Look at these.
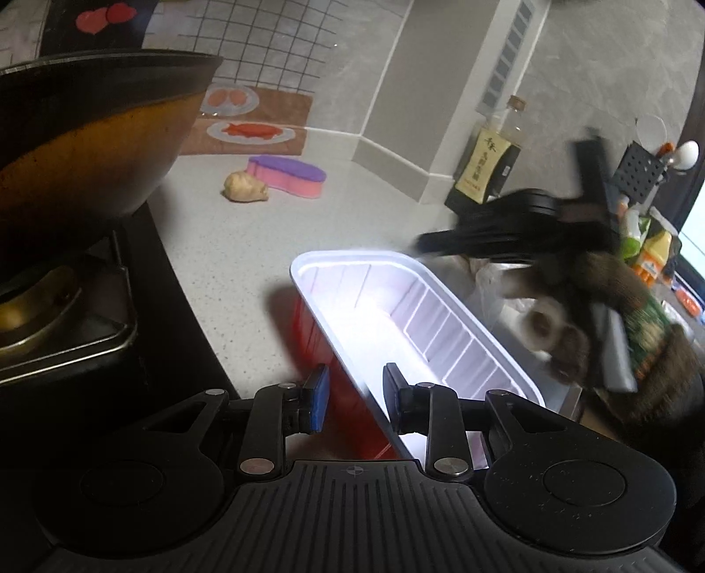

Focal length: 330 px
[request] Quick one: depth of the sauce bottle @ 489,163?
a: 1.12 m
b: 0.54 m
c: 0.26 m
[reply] b: 0.54 m
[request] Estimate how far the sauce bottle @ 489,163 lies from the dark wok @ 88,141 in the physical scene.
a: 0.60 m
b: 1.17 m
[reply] a: 0.60 m
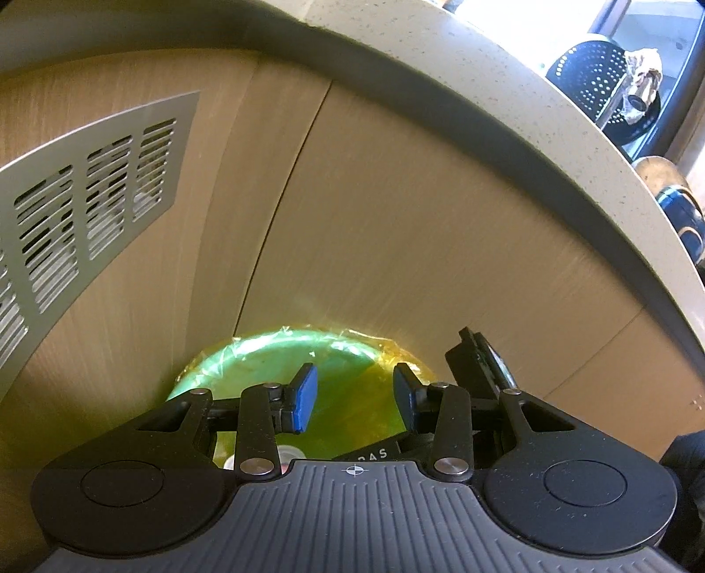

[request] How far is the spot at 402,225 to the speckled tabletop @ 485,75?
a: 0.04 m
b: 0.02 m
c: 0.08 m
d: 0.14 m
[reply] d: 0.14 m
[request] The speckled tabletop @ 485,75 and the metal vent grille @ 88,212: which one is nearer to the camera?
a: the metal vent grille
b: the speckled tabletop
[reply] a: the metal vent grille
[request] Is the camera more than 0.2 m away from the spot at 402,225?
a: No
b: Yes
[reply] b: Yes
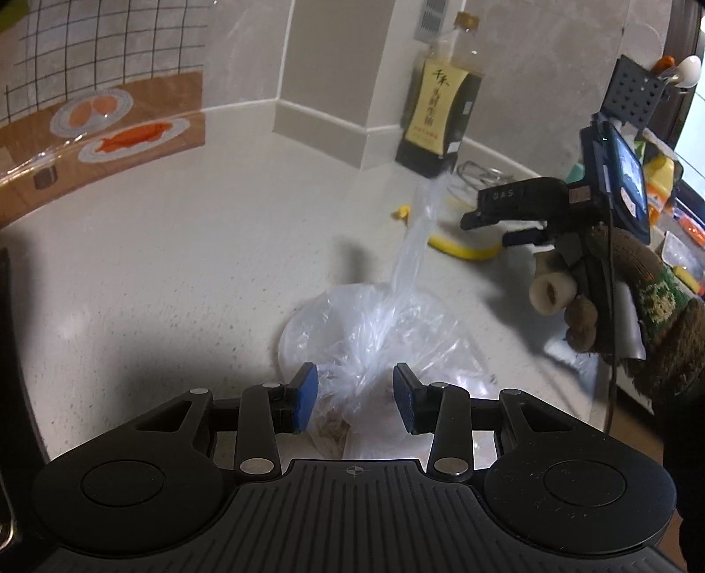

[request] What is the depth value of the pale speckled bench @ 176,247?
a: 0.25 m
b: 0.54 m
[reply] a: 0.25 m
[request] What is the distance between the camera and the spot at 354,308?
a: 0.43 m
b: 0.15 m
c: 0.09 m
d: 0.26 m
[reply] b: 0.15 m
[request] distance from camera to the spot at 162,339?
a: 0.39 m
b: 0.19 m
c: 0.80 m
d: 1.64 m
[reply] b: 0.19 m
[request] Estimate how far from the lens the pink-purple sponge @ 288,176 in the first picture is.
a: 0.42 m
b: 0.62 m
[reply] a: 0.42 m
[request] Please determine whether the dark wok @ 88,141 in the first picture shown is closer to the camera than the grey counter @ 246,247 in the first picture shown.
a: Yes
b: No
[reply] a: Yes
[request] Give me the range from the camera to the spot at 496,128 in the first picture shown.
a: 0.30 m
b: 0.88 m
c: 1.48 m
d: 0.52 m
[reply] d: 0.52 m
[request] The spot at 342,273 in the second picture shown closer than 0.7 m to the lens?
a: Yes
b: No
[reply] a: Yes
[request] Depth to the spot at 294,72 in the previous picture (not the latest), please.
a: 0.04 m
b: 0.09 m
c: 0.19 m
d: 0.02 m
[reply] c: 0.19 m
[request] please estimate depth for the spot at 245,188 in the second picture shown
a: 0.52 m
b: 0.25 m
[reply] b: 0.25 m
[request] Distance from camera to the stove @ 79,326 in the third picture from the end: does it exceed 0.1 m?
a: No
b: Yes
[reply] b: Yes
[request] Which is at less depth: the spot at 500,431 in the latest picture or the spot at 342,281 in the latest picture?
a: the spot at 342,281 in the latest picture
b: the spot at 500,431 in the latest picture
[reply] b: the spot at 500,431 in the latest picture
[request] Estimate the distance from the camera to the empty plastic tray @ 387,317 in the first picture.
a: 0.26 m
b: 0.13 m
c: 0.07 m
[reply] a: 0.26 m
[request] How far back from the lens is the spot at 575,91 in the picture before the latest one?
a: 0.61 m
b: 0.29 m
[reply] a: 0.61 m
